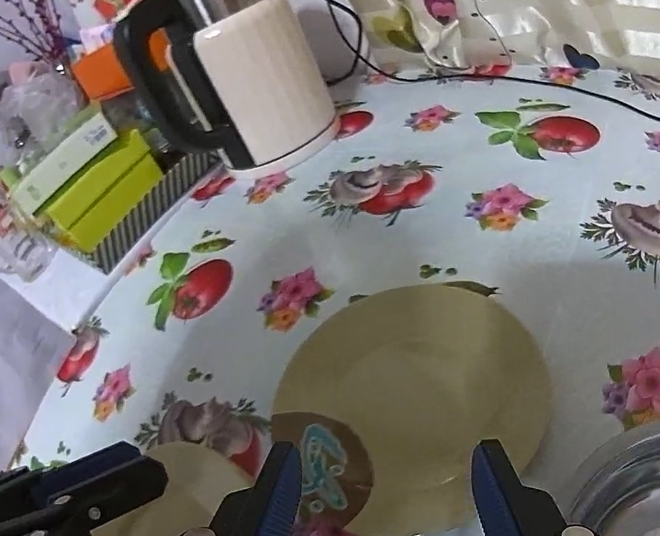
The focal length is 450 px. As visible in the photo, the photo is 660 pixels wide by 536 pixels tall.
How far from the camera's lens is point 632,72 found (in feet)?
1.24

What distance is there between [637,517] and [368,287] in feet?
0.72

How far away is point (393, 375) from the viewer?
0.24m

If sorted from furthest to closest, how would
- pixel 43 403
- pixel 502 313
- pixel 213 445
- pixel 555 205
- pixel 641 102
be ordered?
pixel 43 403 > pixel 641 102 > pixel 555 205 > pixel 213 445 > pixel 502 313

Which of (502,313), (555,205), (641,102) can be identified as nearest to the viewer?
(502,313)

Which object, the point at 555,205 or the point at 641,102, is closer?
the point at 555,205

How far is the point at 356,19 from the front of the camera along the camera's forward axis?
497mm

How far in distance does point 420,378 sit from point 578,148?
252 mm

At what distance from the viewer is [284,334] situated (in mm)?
308

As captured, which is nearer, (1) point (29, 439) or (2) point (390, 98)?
(1) point (29, 439)

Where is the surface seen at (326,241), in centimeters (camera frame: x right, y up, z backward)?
(-0.3, 2.1, -35.8)

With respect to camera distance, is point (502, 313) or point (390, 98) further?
point (390, 98)

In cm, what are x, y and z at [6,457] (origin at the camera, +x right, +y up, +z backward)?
(-93.4, -47.5, -93.2)

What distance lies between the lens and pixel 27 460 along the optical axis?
34.2cm

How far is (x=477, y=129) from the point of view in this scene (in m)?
0.40

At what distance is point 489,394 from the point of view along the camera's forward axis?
0.21 metres

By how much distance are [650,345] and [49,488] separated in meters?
0.32

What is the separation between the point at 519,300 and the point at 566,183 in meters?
0.12

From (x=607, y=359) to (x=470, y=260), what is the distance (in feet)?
0.37

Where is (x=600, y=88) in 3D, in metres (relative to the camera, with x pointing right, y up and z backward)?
(0.277, 0.205, -0.387)

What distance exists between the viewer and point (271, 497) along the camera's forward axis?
88 mm

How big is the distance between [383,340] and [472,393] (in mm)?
64

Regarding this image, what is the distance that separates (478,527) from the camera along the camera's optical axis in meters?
0.17
